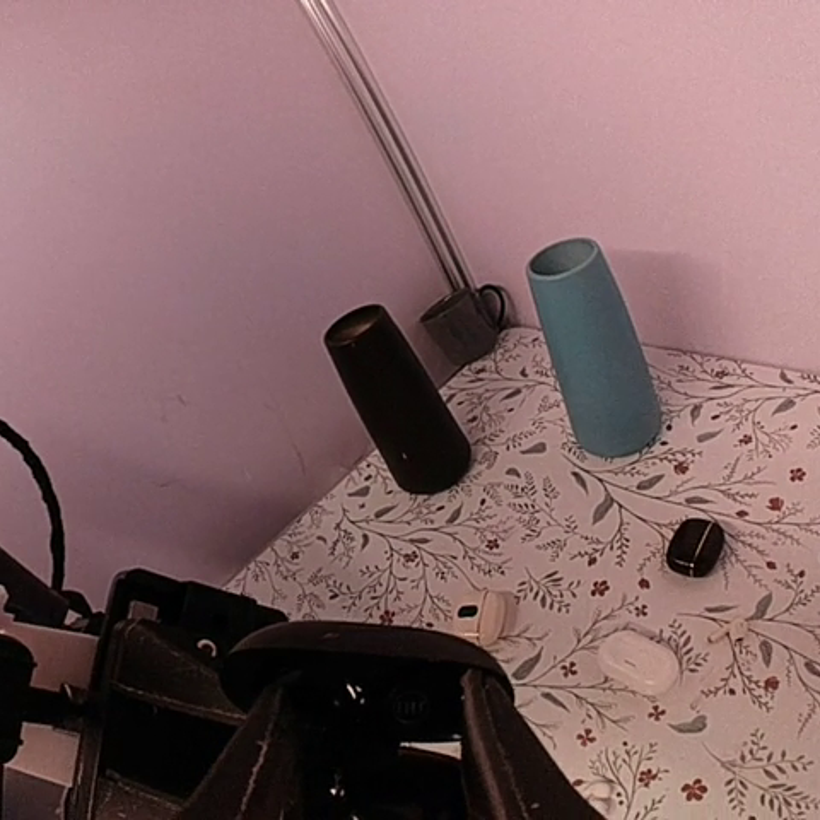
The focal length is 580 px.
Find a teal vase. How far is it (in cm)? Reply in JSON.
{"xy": [598, 359], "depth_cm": 49.8}
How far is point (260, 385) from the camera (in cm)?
76.1
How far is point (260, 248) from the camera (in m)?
0.720
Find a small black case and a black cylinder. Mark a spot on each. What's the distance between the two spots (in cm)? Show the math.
Small black case: at (694, 554), depth ≈ 40.7 cm
Black cylinder: at (415, 434), depth ≈ 62.1 cm
Gap across the image ≈ 22.8 cm
Depth gap = 62.1 - 40.7 = 21.4 cm
Straight-line distance = √(gap across the image² + depth gap²) = √(22.8² + 21.4²) = 31.3 cm
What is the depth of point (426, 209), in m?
0.823
